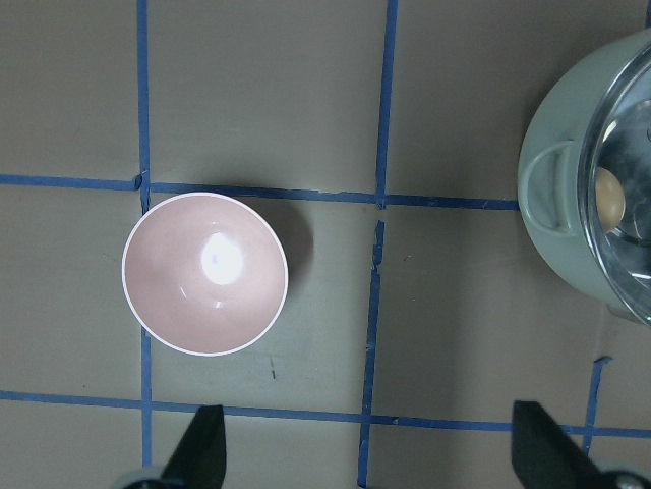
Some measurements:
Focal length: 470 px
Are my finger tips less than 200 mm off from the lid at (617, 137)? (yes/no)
No.
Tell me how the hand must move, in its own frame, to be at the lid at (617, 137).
Right: 246 mm; up: 125 mm; forward: 280 mm.
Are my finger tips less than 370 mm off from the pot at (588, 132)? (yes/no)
Yes.
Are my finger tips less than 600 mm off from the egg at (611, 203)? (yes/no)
Yes.
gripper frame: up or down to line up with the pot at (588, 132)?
Up.
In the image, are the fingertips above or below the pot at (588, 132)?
Below.
